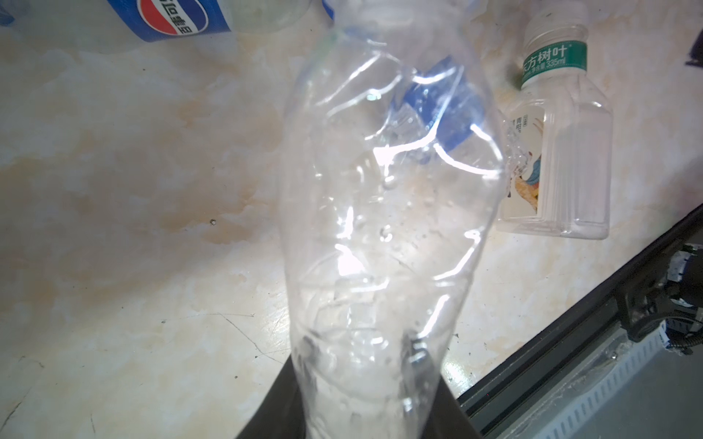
point (618, 126) distance from lens:
26 centimetres
point (243, 122) depth (from camera):
16 centimetres
est. distance point (255, 262) to point (110, 326):
9 centimetres
camera proximity point (245, 355) vs point (501, 425):
point (245, 355)
point (267, 59) depth value:
16 centimetres
point (255, 262) z-depth:
17 centimetres
depth to point (110, 326):
15 centimetres
